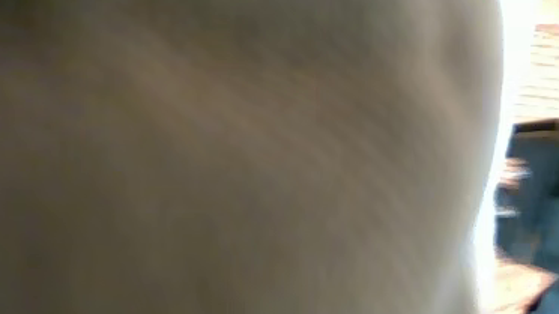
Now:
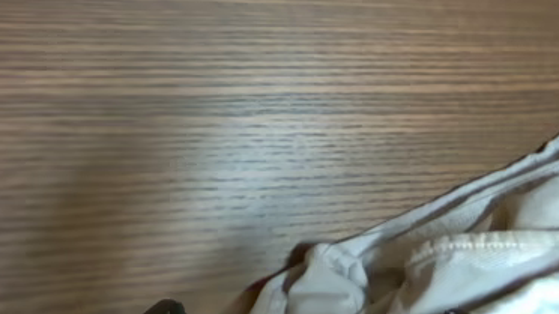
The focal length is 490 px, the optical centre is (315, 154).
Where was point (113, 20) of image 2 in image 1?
out of view
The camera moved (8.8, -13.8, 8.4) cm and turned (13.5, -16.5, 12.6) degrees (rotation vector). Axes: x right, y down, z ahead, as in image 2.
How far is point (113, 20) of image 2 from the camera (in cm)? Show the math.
Same point in image 1: out of view, so can't triangulate
Estimated depth ~ 21.6 cm
